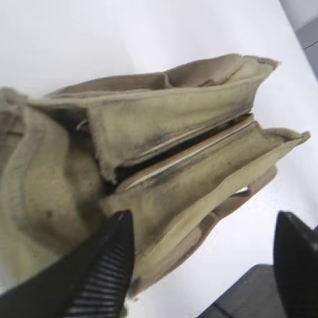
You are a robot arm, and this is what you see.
Gripper pointing at the yellow bag located at (171, 119) with under 5 centimeters of offset from its axis? Yes or no?

yes

How far ahead of your fingertips is the yellow bag located at (171, 119), counting only the way the gripper faces?

9 centimeters

How far in front of the end effector tip, along its axis, is the zipper located at (185, 153)?

9 centimeters

Does the end effector need a leftward or rightward shift to align with the zipper located at (185, 153)?

left

